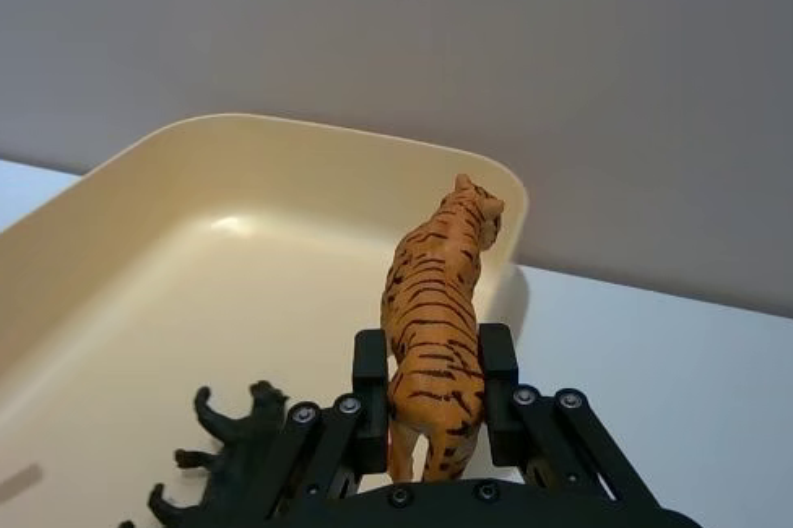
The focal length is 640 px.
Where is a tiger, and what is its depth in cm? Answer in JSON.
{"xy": [436, 312], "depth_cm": 16.5}
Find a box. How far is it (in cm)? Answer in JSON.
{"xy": [275, 134], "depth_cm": 41.6}
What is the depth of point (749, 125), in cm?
34.2
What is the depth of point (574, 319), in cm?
38.5
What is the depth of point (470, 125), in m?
0.389
